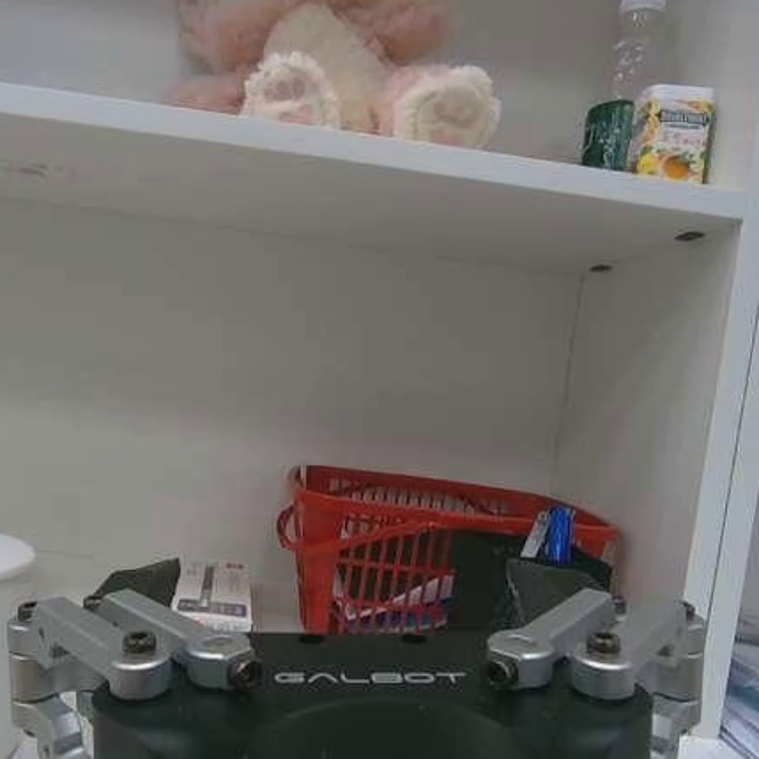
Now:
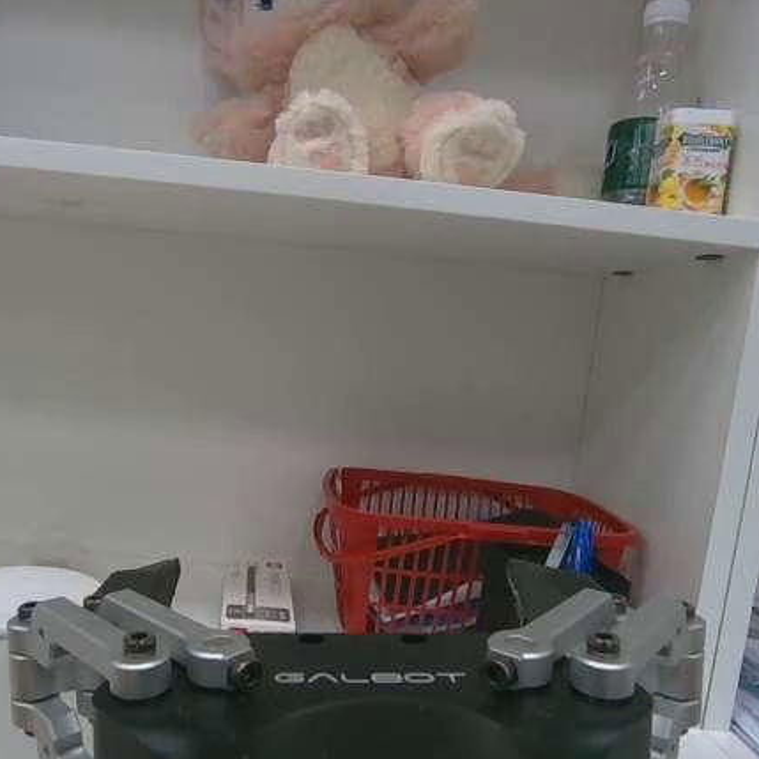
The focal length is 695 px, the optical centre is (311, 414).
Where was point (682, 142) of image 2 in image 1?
[660, 118]
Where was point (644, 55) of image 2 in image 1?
[621, 41]
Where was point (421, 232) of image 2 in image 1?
[395, 206]
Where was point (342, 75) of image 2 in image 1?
[317, 51]
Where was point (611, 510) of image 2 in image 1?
[590, 510]
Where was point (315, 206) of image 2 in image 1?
[284, 166]
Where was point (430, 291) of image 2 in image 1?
[405, 284]
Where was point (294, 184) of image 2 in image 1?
[261, 136]
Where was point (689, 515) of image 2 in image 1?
[672, 504]
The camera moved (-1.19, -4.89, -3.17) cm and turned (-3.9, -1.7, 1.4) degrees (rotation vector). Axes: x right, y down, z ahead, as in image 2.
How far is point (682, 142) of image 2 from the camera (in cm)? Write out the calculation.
Match in image 1: (660, 118)
Lens distortion: small
With the camera's turn undone = (660, 118) rotated by (3.9, 1.7, -1.4) degrees = (690, 46)
Disparity in y = 46 - 142 = -96 px
Pixels from centre = 46 - 414 = -368 px
Depth = (focal length × move down - pixels from centre × move ahead) / disparity = (695 × (-4.89) - (-368) × (-3.17)) / (-96) = (-3398.55 - 1166.56) / (-96) = -4565.11 / (-96) = 47.6 cm
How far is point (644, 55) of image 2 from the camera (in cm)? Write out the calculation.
Match in image 1: (621, 41)
Lens distortion: small
With the camera's turn undone = (621, 41) rotated by (3.9, 1.7, -1.4) degrees = (649, -37)
Disparity in y = -37 - 55 = -92 px
Pixels from centre = -37 - 414 = -451 px
Depth = (focal length × move down - pixels from centre × move ahead) / disparity = (695 × (-4.89) - (-451) × (-3.17)) / (-92) = (-3398.55 - 1429.67) / (-92) = -4828.22 / (-92) = 52.5 cm
